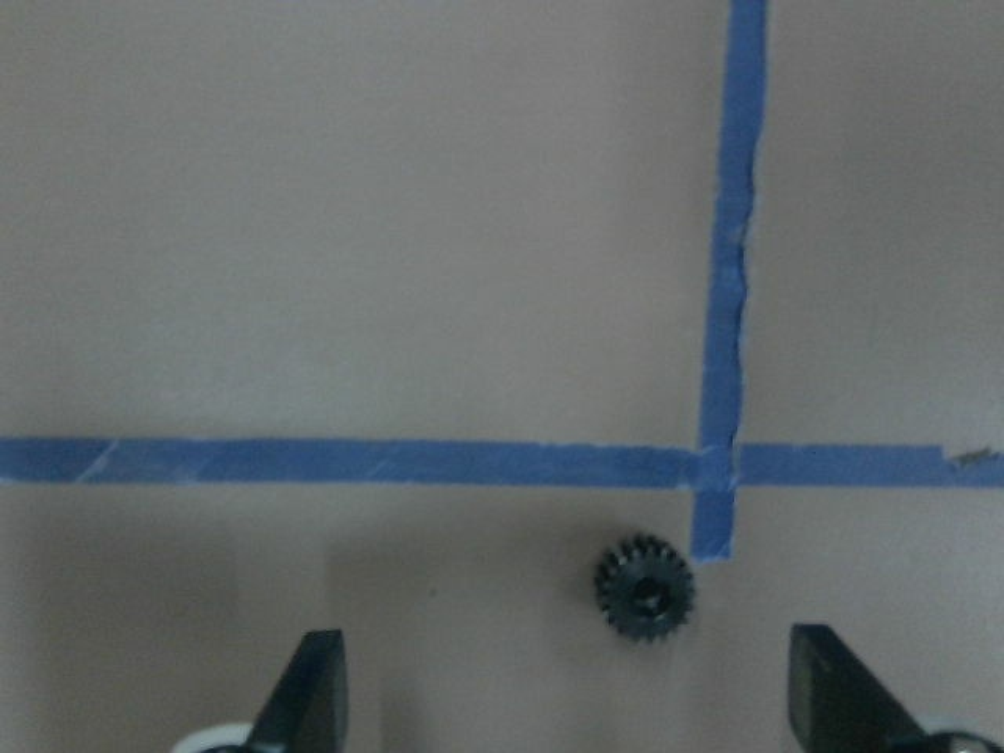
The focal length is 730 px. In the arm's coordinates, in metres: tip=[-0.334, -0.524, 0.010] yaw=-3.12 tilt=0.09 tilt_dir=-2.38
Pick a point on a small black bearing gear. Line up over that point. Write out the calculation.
Small black bearing gear: at (643, 581)
Spot straight below the gripper: (556, 620)
Error right in the picture ≈ 0.020 m
Error up in the picture ≈ 0.010 m
Picture right, in the arm's axes = (cos(yaw), sin(yaw)) = (cos(-3.12), sin(-3.12)) = (-1.000, -0.022)
Picture up, in the arm's axes = (-sin(yaw), cos(yaw)) = (0.022, -1.000)
Move = error right × picture right + error up × picture up = 0.020 × (-1.000, -0.022) + 0.010 × (0.022, -1.000) = (-0.020, -0.010) m
New position = tip + move = (-0.334, -0.524) + (-0.020, -0.010) = (-0.354, -0.534) m
Length of the move = √((-0.020)² + (-0.010)²) = 0.022 m
Lined up before the move (within 0.02 m)? 0.022 ≥ 0.02, so no
